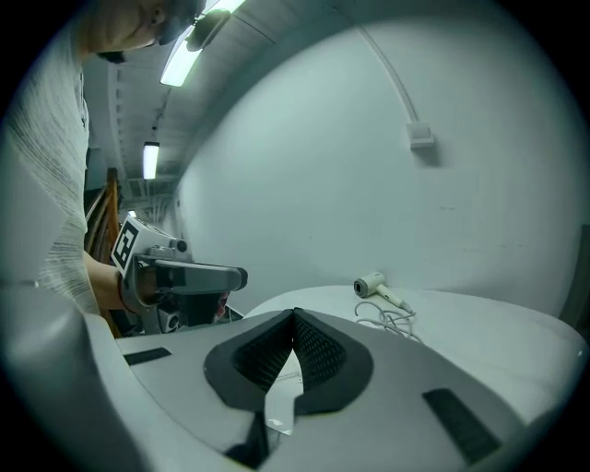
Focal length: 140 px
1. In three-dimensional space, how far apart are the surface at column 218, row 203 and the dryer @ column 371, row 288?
About 135.5 centimeters.
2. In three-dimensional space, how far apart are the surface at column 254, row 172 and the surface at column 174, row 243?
About 81.8 centimeters.
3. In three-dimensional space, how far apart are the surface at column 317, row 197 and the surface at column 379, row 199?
About 27.0 centimeters.
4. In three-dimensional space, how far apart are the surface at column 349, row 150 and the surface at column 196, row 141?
About 202.9 centimeters.
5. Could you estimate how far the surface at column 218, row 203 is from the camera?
About 121.4 centimeters.
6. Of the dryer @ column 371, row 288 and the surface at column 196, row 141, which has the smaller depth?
The dryer @ column 371, row 288.
